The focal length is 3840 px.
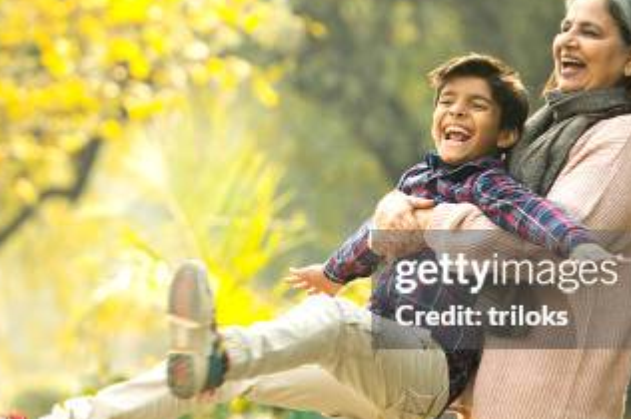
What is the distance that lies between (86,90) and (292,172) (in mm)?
6261

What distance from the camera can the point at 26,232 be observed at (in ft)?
128

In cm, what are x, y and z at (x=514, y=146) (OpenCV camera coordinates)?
(52, -16, 1007)

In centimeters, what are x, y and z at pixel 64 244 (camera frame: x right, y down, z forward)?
(-253, 35, 3879)

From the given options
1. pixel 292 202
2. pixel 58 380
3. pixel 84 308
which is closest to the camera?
pixel 84 308

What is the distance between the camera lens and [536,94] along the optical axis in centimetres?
2622

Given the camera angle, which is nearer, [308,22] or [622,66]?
[622,66]

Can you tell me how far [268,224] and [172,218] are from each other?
125cm

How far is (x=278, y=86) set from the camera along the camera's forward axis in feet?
101

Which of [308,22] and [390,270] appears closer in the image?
[390,270]

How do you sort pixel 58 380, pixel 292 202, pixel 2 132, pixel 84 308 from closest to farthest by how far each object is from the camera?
pixel 84 308
pixel 2 132
pixel 292 202
pixel 58 380

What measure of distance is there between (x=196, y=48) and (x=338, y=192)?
590 centimetres

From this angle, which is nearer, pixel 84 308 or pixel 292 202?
pixel 84 308

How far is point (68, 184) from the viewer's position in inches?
1341

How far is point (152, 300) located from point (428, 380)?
882 centimetres

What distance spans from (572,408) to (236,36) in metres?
18.0

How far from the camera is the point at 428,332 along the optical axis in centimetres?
964

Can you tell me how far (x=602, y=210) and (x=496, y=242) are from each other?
0.27m

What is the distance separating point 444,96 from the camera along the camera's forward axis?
10002 mm

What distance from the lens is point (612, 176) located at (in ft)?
30.8

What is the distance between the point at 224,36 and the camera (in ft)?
84.5

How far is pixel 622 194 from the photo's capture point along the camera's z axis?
30.8ft

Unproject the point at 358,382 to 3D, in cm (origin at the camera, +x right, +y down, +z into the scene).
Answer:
(10, 42, 939)
